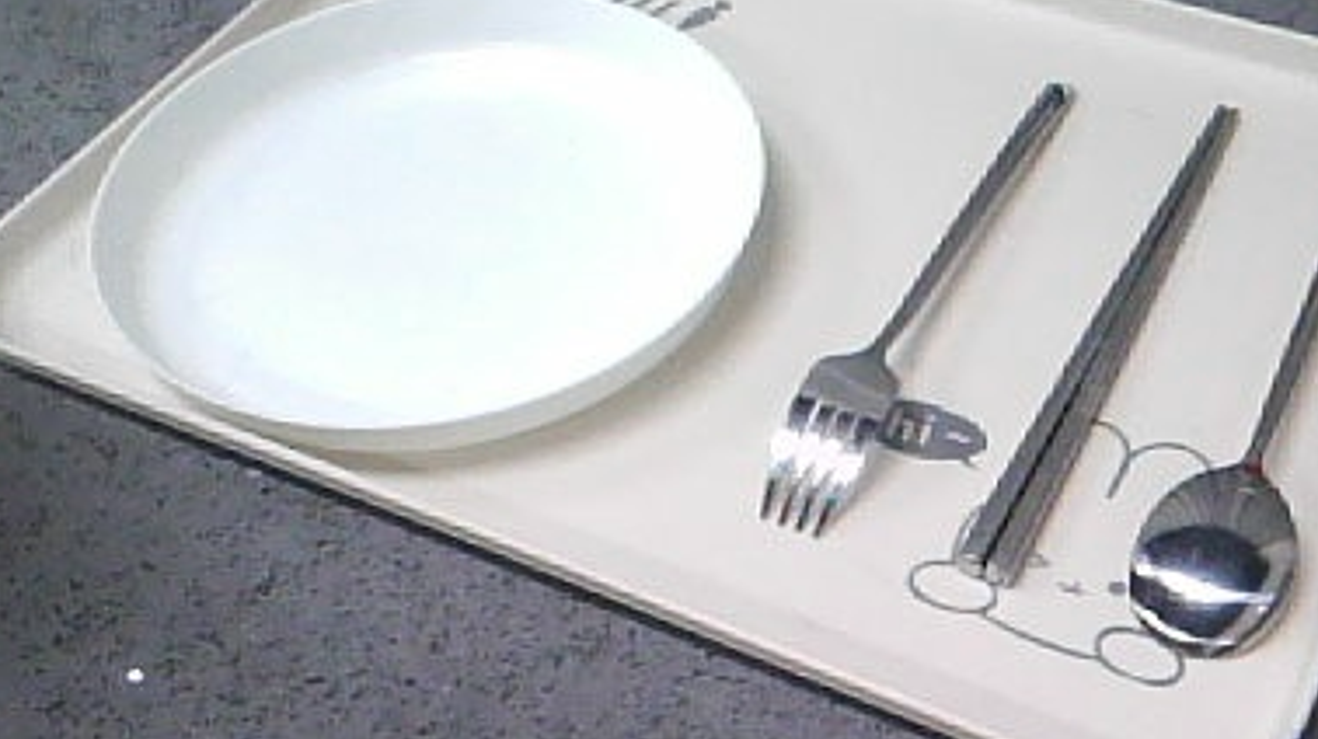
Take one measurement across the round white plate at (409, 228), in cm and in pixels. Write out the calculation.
Physical size ≈ 18.1 cm
Edge pixels: (99, 278), (761, 158)
Size in pixels = √((761 − 99)² + (278 − 158)²) = 673 px
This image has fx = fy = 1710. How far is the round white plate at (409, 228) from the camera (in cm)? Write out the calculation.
Distance = focal length × physical size ÷ size in pixels = 1710 × 18.1 ÷ 673 = 46.0 cm
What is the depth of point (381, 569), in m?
0.416
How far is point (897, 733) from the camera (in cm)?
38.3
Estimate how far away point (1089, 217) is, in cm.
48.5
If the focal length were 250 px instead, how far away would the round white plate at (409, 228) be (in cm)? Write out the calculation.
Distance = focal length × physical size ÷ size in pixels = 250 × 18.1 ÷ 673 = 6.7 cm
